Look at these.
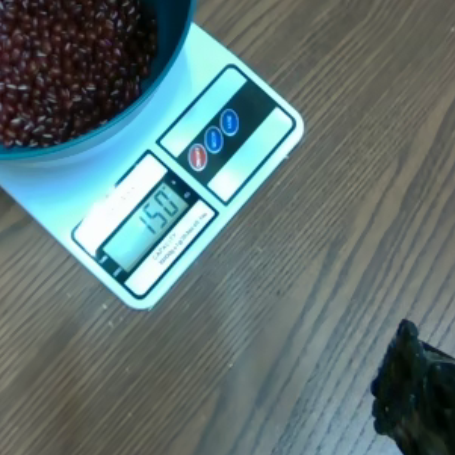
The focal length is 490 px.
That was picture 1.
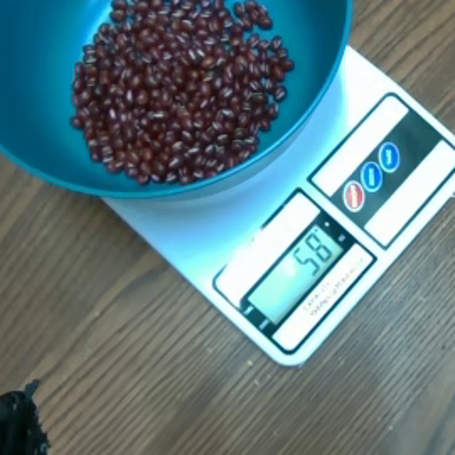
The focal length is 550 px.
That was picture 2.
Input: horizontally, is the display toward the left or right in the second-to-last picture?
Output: left
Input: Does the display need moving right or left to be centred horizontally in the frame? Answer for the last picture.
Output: left
